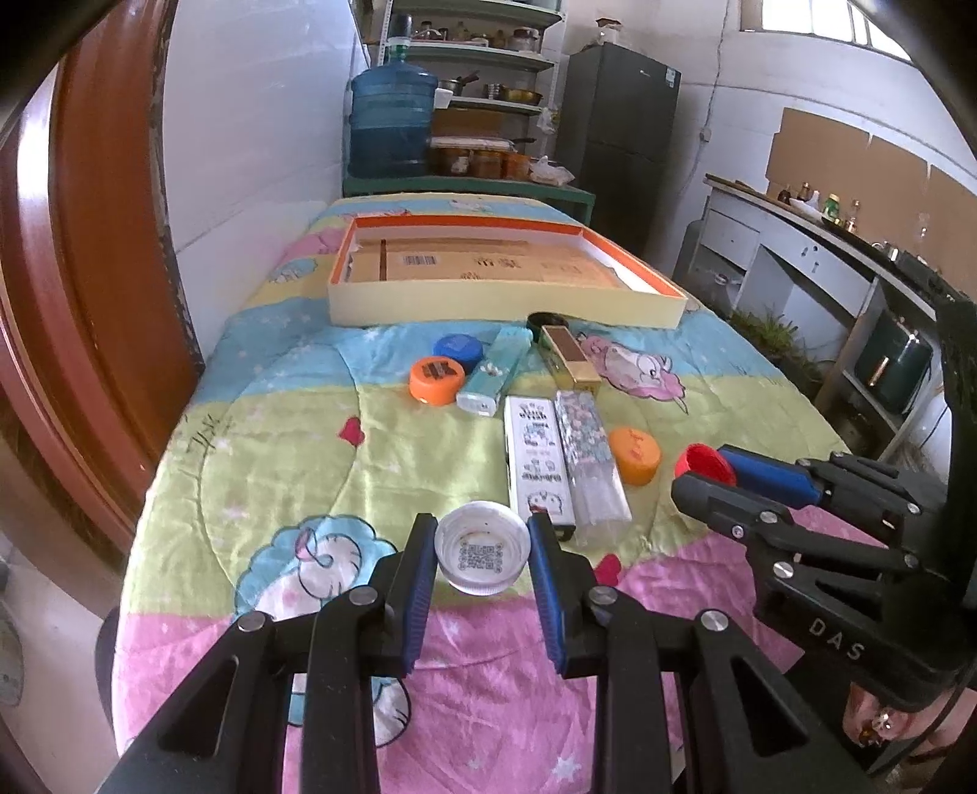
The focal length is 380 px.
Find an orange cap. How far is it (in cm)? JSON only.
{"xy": [435, 380], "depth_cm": 19.3}
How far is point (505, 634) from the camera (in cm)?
11.5
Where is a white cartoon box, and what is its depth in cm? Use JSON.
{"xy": [538, 454], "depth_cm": 16.5}
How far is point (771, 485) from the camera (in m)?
0.13
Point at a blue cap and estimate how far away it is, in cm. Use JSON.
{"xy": [458, 349], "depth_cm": 21.7}
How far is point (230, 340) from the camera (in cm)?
22.6
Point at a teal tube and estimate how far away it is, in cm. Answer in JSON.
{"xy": [496, 369], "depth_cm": 20.7}
